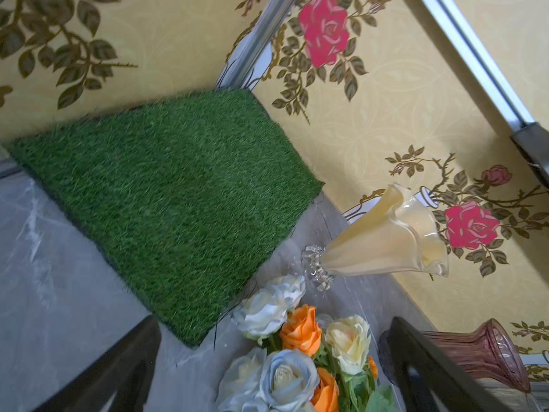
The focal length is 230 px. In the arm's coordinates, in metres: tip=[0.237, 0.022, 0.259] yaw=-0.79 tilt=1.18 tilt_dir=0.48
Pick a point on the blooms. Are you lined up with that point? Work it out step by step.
Blooms: pixel (296, 370)
Where the gripper would land if lowered straight down: (136, 356)
Gap right in the picture ≈ 0.168 m
Gap up in the picture ≈ -0.011 m
Picture right, in the arm's axes = (cos(yaw), sin(yaw)) = (cos(-0.79), sin(-0.79)) = (0.704, -0.710)
Picture up, in the arm's axes = (-sin(yaw), cos(yaw)) = (0.710, 0.704)
Move = gap right · picture right + gap up · picture up = 0.168 · (0.704, -0.710) + (-0.011) · (0.710, 0.704) = (0.110, -0.127) m
Goal = tip + move = (0.237, 0.022) + (0.110, -0.127) = (0.347, -0.105) m
Distance to move = √(0.110² + (-0.127)²) = 0.168 m
Lined up (within 0.02 m)? 0.168 ≥ 0.02, so no
